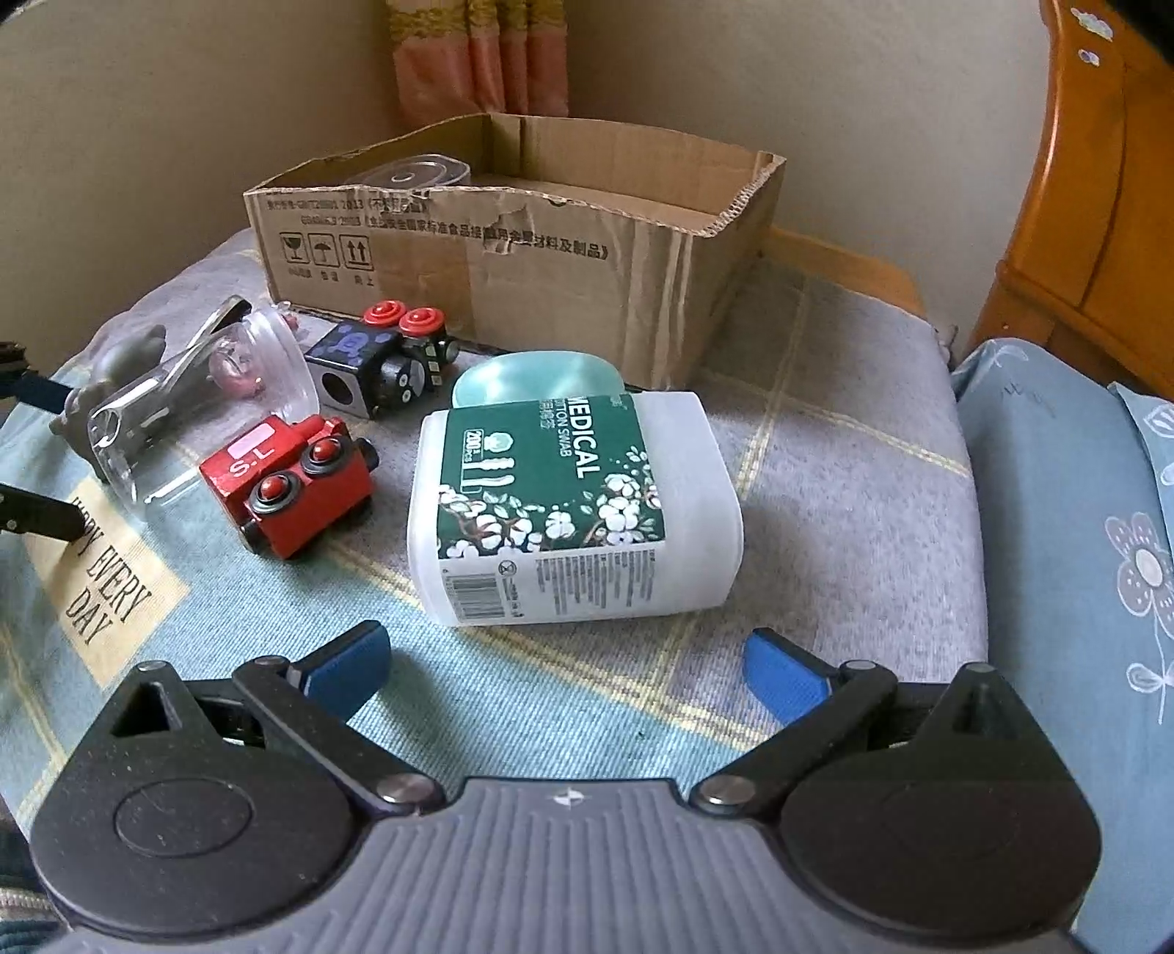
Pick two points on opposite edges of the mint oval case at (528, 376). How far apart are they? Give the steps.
Real size ≈ 5.3 cm
Edges: (456, 382), (617, 370)
Size in pixels = √((617 - 456)² + (382 - 370)²) = 161 px
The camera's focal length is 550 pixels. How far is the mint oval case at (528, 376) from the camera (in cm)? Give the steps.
Distance = focal length · real size / size in pixels = 550 · 5.3 / 161 = 18.1 cm
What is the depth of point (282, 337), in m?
0.173
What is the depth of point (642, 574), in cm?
13.2
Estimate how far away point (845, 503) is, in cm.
18.9
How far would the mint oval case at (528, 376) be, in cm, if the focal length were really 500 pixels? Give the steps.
Distance = focal length · real size / size in pixels = 500 · 5.3 / 161 = 16.5 cm
